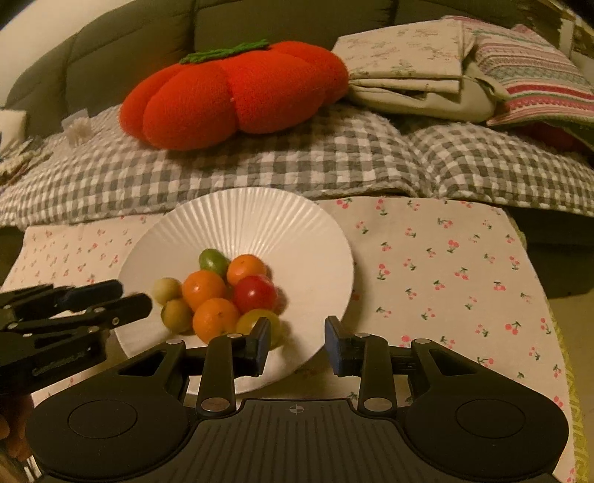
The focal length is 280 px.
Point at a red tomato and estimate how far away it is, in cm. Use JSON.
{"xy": [254, 291], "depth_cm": 20.5}
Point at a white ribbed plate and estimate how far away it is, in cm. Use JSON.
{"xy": [302, 243], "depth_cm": 25.4}
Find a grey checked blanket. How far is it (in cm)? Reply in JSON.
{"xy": [349, 151], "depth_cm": 33.2}
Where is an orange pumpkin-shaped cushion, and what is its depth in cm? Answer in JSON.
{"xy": [188, 106], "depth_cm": 27.2}
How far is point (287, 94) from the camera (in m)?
0.28
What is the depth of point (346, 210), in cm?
29.9
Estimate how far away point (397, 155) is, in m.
0.33
